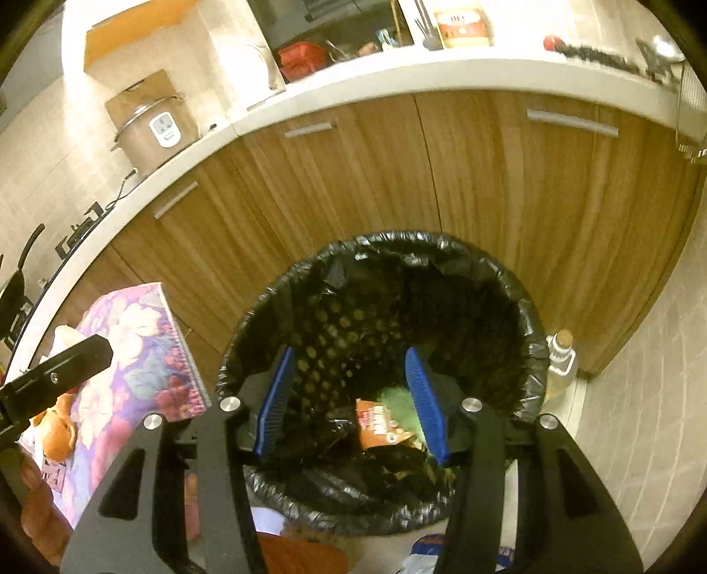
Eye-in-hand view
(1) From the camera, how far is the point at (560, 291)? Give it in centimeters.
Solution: approx. 44.1cm
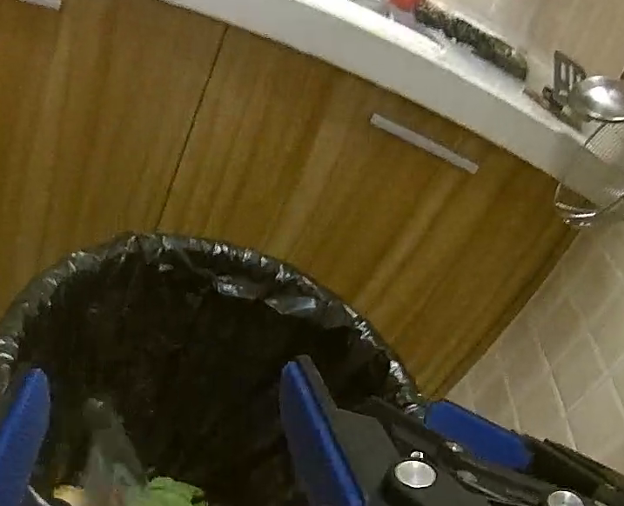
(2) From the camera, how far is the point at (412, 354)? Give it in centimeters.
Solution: approx. 77.2cm
